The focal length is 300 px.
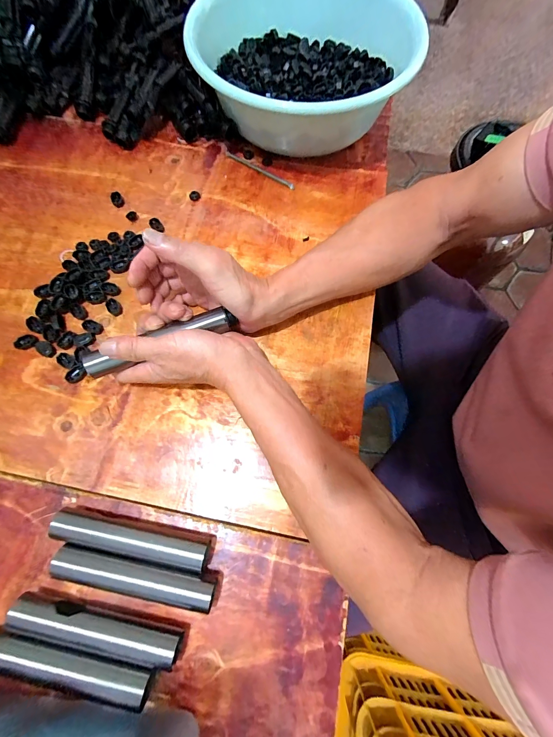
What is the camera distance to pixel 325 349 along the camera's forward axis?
339 millimetres

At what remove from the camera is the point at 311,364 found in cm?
33.3

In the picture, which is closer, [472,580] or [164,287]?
[472,580]

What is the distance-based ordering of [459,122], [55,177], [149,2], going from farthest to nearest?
[459,122] → [149,2] → [55,177]

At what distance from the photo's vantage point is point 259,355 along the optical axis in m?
0.289

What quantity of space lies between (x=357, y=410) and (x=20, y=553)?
0.349 metres

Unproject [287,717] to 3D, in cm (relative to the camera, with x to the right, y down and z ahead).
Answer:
(0.9, 27.8, 23.5)

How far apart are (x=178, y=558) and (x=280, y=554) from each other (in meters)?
0.091

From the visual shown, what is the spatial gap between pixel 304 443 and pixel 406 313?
36.2 centimetres

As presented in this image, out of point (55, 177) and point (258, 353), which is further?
point (55, 177)

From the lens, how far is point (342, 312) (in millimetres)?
355

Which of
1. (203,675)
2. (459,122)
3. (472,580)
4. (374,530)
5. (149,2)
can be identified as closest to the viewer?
(472,580)

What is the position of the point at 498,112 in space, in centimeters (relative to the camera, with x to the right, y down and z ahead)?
(107.1, -123.2, 142.4)

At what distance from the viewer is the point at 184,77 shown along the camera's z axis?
0.432 metres

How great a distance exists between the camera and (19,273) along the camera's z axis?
1.196 feet

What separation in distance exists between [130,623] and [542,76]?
2.534m

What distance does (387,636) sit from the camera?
0.199 m

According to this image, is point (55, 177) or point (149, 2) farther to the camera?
point (149, 2)

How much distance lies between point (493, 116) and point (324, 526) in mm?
2042

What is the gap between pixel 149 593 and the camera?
0.817 ft

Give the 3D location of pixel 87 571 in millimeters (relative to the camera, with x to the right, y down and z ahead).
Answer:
(-161, 172, 251)

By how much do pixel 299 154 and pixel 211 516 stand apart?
1.568 feet

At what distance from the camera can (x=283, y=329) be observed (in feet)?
1.137
